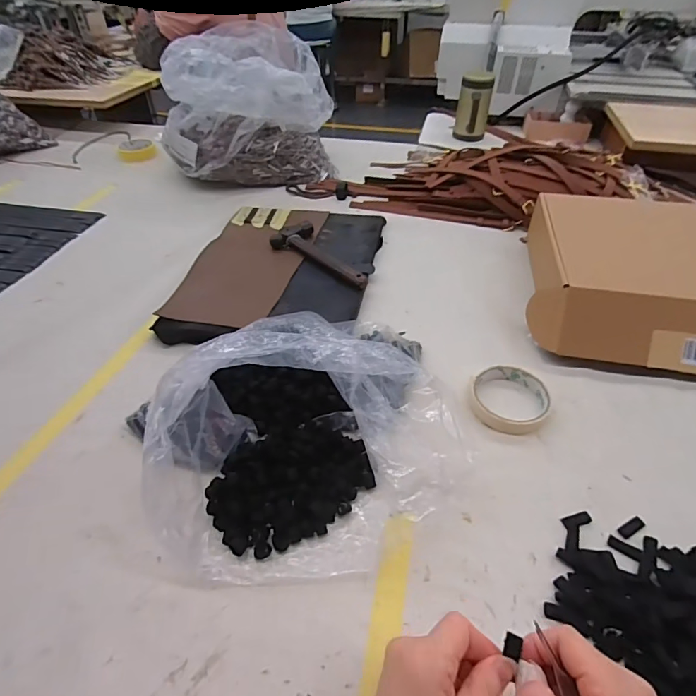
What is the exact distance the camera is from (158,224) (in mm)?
807

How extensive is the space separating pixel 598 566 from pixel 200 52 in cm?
97.0

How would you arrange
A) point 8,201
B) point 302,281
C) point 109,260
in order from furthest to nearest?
point 8,201 → point 109,260 → point 302,281

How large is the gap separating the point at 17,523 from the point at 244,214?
0.58 metres

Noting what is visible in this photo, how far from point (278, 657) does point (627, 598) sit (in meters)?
0.27

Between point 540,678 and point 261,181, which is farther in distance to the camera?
point 261,181

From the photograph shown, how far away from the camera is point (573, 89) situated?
122.6 centimetres

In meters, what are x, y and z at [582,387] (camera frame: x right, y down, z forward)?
(0.273, 0.046, 0.509)

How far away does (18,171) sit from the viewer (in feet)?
3.18

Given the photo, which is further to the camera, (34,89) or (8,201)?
(34,89)

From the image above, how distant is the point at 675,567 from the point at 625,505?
59mm

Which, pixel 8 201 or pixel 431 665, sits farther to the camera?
pixel 8 201

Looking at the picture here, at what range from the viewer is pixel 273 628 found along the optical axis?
335mm

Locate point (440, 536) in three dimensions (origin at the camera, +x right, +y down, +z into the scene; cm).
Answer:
(8.1, 16.6, 38.6)

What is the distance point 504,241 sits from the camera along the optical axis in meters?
0.76

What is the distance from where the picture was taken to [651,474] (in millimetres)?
434

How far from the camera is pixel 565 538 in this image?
38.3 centimetres

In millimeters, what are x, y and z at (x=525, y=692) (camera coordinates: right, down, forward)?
(96, 187, 238)

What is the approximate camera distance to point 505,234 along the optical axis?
0.77 metres

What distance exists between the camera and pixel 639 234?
0.65m

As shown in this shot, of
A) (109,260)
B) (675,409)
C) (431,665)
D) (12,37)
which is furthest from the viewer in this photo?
(12,37)

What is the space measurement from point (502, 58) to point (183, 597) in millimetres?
1445

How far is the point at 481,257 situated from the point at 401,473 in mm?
468
